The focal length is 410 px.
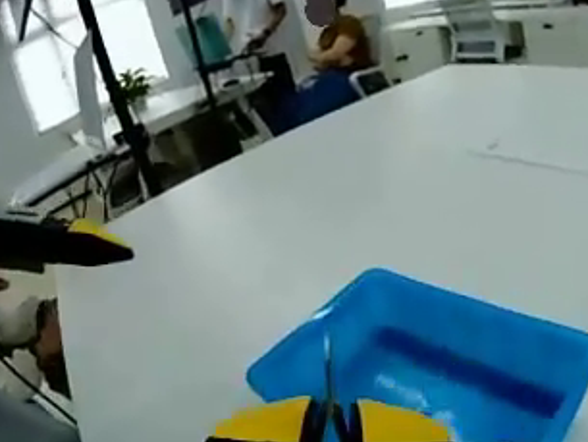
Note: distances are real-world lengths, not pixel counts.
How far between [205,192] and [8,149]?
3.73 metres

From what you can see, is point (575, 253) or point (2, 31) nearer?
point (575, 253)

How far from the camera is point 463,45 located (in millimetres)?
2586

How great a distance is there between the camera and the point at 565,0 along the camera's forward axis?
376.2 centimetres

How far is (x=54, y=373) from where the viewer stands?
68.8cm

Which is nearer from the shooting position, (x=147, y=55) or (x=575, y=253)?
(x=575, y=253)

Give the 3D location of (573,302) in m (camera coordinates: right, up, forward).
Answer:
(0.207, -0.064, 0.249)

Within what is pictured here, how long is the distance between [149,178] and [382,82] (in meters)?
1.68

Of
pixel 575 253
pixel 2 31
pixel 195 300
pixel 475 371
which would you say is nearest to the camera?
pixel 475 371

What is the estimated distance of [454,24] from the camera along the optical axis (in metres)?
2.55

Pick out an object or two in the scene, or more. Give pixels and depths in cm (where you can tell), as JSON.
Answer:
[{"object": "tweezers", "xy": [328, 373]}, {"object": "container", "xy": [450, 365], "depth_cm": 24.1}]

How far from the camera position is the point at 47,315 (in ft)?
2.64

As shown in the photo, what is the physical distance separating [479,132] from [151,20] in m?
4.04

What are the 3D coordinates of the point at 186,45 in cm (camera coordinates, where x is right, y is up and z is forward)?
(-55.3, 86.4, 184.8)

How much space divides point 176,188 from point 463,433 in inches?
26.72

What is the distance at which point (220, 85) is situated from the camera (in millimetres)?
2287

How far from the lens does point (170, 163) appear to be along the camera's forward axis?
2.75 meters

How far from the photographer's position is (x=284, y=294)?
37.7 centimetres
